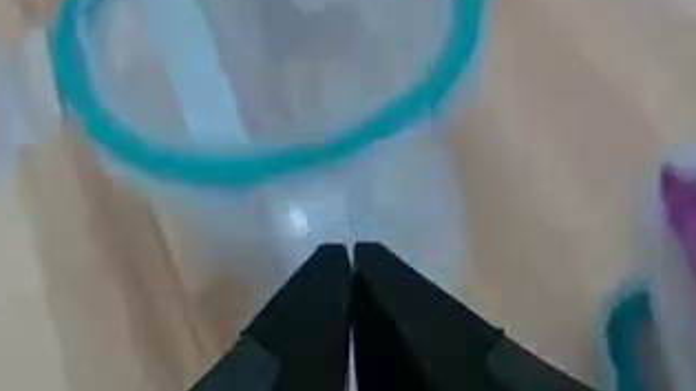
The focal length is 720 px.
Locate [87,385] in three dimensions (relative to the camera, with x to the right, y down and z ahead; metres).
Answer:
(-0.081, 0.059, 0.218)

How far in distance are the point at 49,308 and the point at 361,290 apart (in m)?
0.176

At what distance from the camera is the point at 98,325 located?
0.749ft

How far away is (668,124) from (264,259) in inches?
5.65

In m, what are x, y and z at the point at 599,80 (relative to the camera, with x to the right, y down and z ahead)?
(0.089, -0.041, 0.263)

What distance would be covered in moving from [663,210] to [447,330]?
0.106 metres

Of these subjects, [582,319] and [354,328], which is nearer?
[354,328]

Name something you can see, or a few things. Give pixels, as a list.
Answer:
- round clear blue-rimmed container (259, 34)

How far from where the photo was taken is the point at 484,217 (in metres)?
0.239

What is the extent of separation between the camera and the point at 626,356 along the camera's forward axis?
0.688 ft

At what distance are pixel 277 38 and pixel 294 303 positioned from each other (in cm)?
21.9

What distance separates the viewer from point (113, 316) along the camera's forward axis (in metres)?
0.230

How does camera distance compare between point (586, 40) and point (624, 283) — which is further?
point (586, 40)

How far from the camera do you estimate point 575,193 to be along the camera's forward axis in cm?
24.0

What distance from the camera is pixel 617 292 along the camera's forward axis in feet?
0.729

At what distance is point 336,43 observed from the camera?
0.282m

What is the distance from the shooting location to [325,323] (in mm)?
78

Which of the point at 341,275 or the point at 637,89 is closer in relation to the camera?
the point at 341,275
